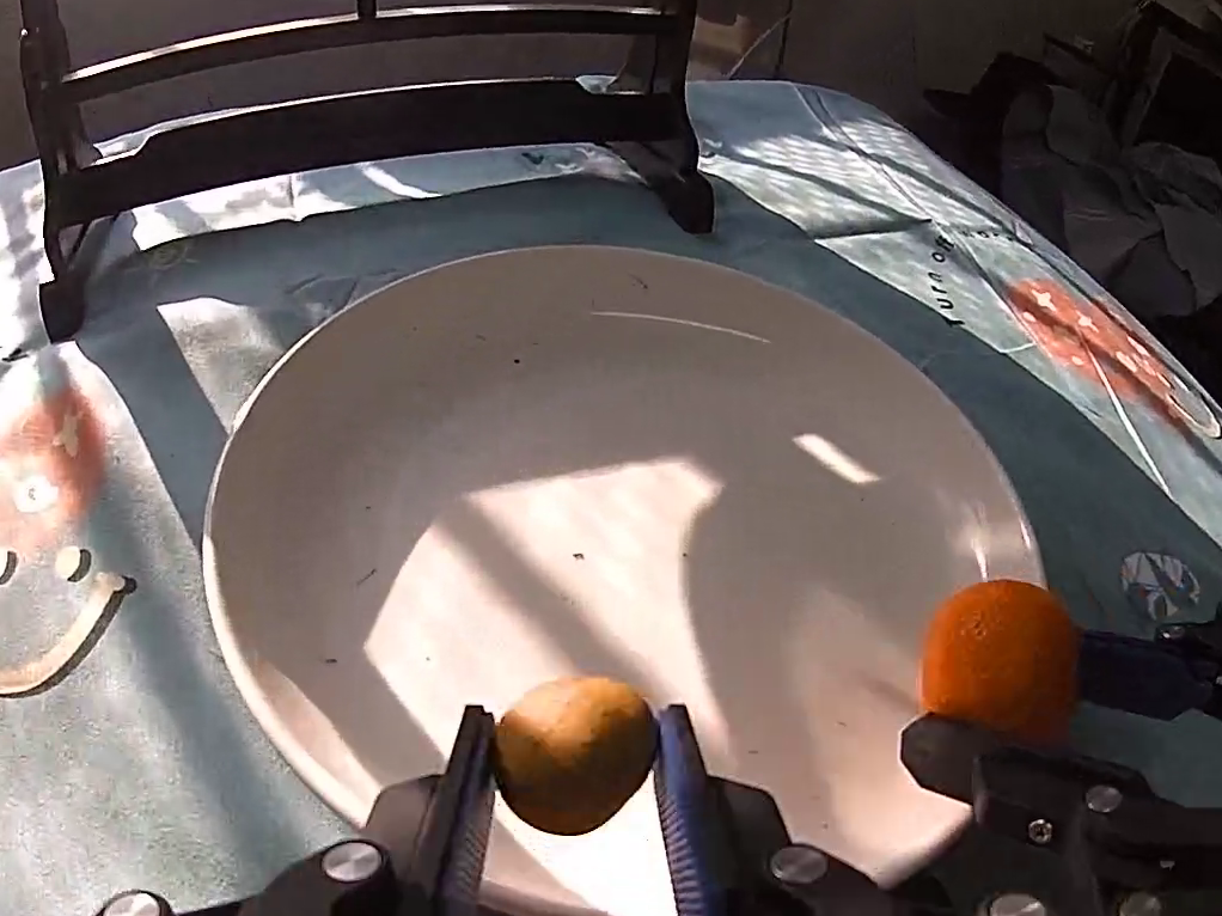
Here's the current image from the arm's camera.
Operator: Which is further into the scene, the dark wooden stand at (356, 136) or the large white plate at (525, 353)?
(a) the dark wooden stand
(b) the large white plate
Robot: a
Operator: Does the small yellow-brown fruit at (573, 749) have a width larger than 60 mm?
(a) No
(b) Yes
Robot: a
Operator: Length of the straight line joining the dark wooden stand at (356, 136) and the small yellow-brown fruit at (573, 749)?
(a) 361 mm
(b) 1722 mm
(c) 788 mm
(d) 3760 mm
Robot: a
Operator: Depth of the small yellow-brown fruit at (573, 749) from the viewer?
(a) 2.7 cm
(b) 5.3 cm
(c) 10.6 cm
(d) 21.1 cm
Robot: c
